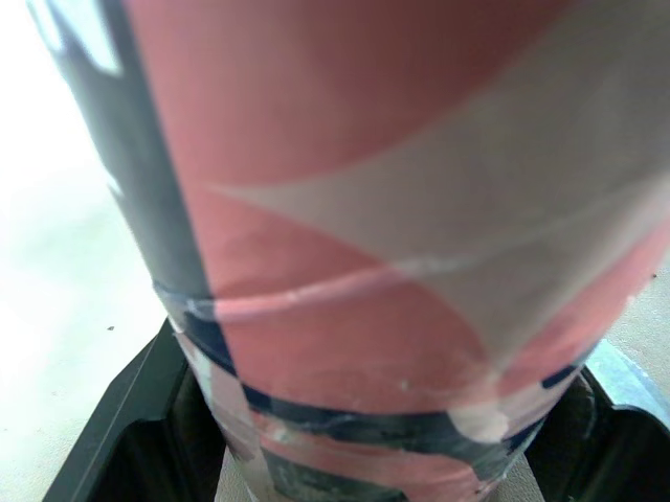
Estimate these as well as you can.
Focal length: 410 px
Q: How much distance separates the camera from the point at [365, 100]?
A: 3.8 cm
Q: please estimate depth for the point at [209, 417]
A: 7.1 cm
Q: What's the camera's distance to the point at [230, 242]?
A: 4.7 cm
